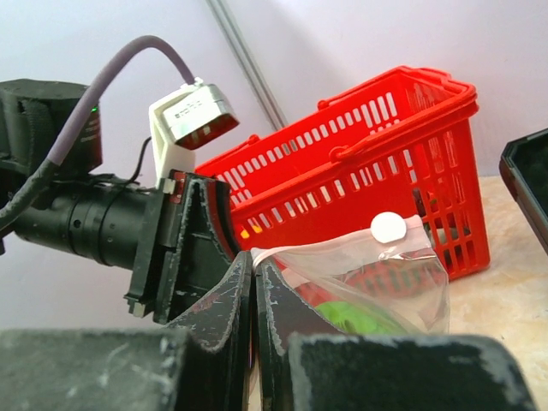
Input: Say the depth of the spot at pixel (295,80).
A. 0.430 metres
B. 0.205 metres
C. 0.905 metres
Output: C. 0.905 metres
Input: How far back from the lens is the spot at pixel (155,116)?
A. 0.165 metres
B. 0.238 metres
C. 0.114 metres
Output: B. 0.238 metres
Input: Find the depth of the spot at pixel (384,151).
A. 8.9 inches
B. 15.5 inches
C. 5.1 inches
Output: B. 15.5 inches
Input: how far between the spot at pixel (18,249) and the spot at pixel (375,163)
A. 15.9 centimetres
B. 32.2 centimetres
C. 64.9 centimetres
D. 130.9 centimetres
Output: C. 64.9 centimetres
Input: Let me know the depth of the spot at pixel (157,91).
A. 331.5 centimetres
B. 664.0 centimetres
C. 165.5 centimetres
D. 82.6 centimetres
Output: D. 82.6 centimetres
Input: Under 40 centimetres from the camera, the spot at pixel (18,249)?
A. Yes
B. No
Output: B. No
